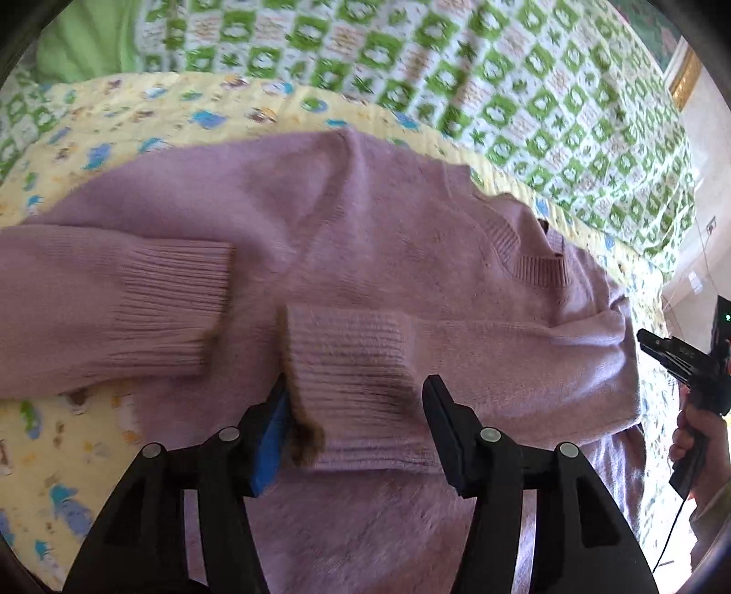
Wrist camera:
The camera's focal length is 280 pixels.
> Quick one: depth of pixel (345, 122)?
approx. 23.7cm
> Quick one: depth of pixel (214, 355)?
approx. 12.9cm
> Quick one: depth of pixel (189, 124)?
approx. 18.4cm
> Quick one: depth of pixel (437, 387)?
approx. 10.2cm
> Quick one: depth of pixel (495, 102)?
approx. 25.5cm
> Quick one: depth of pixel (353, 543)?
approx. 10.6cm
